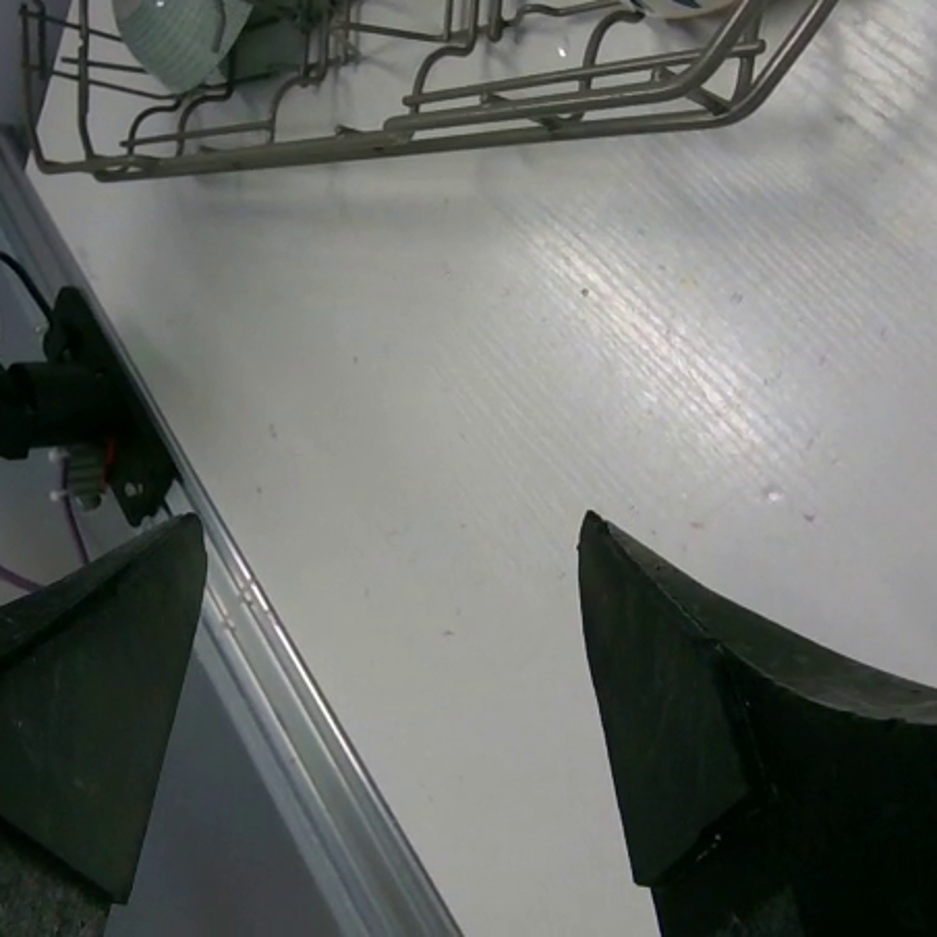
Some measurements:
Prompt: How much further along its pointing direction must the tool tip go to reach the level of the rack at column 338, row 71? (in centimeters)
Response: approximately 33.8 cm

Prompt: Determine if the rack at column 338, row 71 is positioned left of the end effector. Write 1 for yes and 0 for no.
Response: 1

